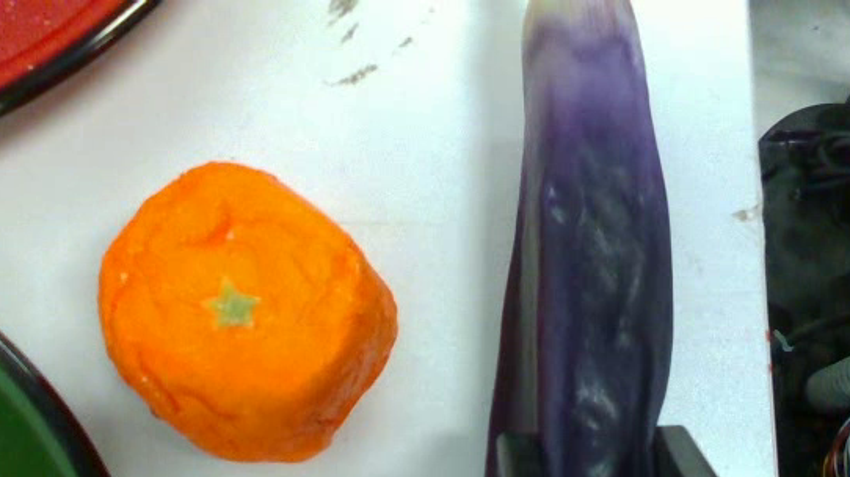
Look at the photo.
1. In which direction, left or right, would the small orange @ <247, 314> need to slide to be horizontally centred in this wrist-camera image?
Right.
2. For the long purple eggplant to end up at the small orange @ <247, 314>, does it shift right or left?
Left.
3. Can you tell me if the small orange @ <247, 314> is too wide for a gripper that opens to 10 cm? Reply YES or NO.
NO.
